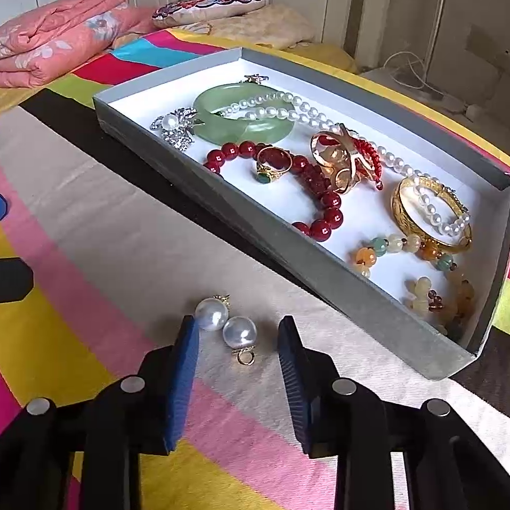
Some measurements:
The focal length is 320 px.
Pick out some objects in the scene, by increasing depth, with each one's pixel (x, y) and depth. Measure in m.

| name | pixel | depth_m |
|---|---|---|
| multicolored bead bracelet | [451, 314] | 0.124 |
| pearl earring | [211, 314] | 0.126 |
| gold bangle | [406, 224] | 0.159 |
| gold ring | [265, 173] | 0.177 |
| red bead bracelet | [311, 175] | 0.178 |
| green jade bangle | [214, 128] | 0.197 |
| silver pearl brooch | [175, 127] | 0.198 |
| white pearl necklace | [251, 109] | 0.239 |

